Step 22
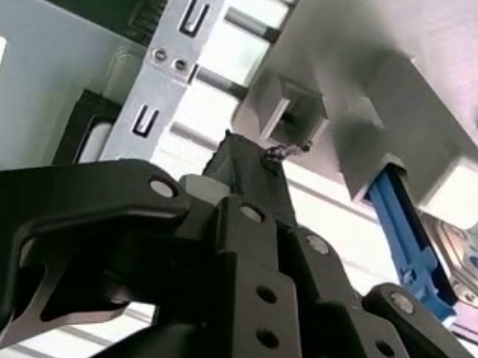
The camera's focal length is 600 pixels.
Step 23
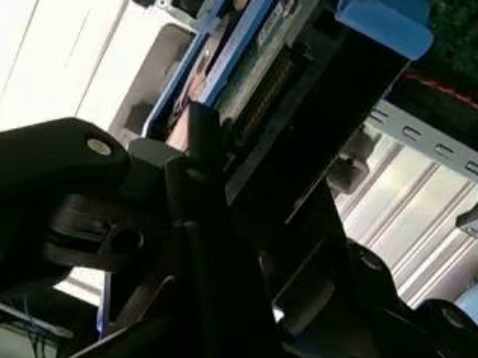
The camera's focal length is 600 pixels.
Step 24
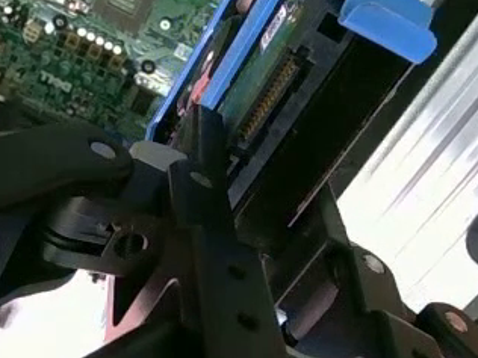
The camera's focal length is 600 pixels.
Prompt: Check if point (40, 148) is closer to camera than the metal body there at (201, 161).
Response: Yes

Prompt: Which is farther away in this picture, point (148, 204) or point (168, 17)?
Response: Point (168, 17) is further away.

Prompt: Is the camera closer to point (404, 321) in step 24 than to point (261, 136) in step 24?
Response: Yes

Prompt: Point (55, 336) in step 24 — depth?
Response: Maybe 63.3 cm.

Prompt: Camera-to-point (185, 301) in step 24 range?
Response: Looks like 8.6 cm.

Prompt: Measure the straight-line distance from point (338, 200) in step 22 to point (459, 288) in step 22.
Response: Looks like 15.6 cm.

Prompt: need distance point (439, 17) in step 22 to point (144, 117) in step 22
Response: Somewhere around 22.1 cm.

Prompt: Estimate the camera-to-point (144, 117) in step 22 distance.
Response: Roughly 19.6 cm.

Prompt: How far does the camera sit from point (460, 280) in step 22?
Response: Around 27.1 cm.

